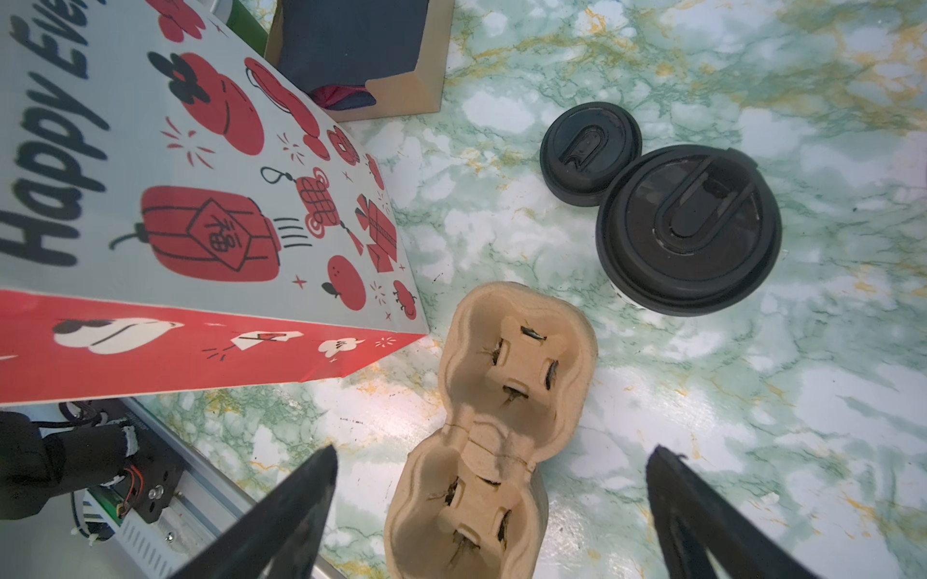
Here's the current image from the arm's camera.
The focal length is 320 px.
Query: Gripper shoves the black lid at (687, 226) sideways, camera view: which way does it go, left or right?
Result: right
Query: Looking through the camera, which side of the black lid at (687, 226) does the brown cup carrier at (506, 361) not sit on, right or left?
Result: right
Query: In a depth map from this camera where larger values mean farther, would the brown cup carrier at (506, 361) have a smaller value than the black lid at (687, 226)?
Result: no
